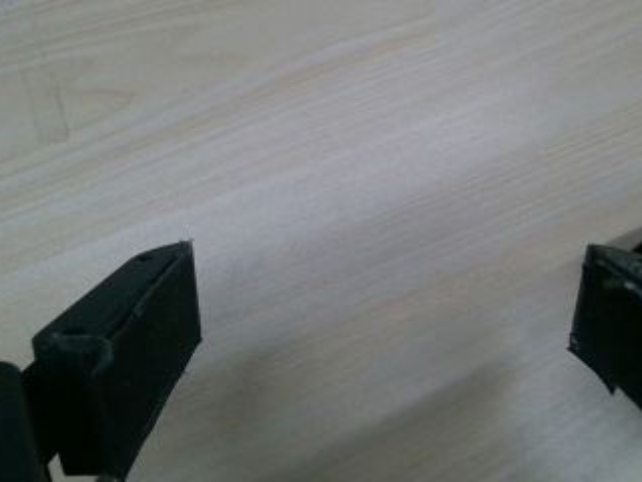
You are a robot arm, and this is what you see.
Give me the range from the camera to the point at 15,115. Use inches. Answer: 6.1 in.
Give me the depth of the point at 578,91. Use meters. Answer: 0.150 m.
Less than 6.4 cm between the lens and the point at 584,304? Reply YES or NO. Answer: NO.
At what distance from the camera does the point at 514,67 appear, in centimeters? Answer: 15.5 cm.
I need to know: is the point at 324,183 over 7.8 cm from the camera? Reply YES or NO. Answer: YES.
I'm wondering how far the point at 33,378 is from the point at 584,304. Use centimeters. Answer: 9.5 cm.
